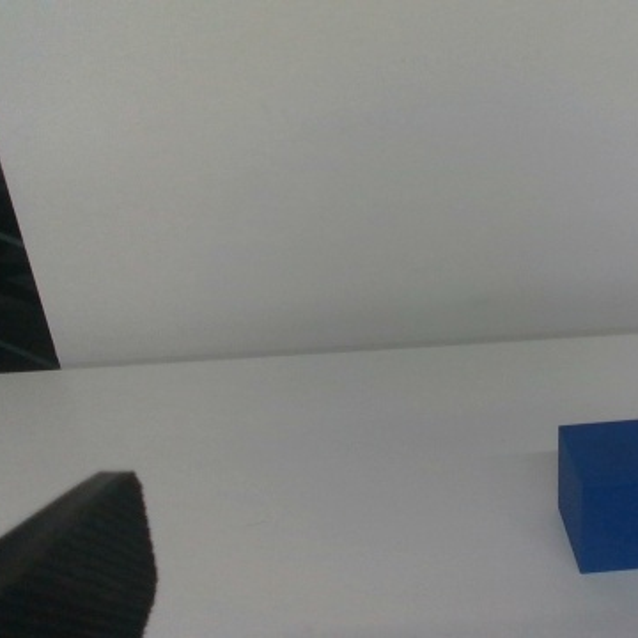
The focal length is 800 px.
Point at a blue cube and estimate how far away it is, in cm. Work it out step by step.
Location: (626, 479)
Edges: (620, 422), (631, 567)
Size in pixels = √((631 − 620)² + (567 − 422)²) = 145 px
True size ≈ 6.7 cm
Depth = focal length × true size ÷ size in pixels = 800 × 6.7 ÷ 145 = 37.0 cm
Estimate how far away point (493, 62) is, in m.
0.555
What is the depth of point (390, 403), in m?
0.526
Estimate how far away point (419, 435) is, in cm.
49.1
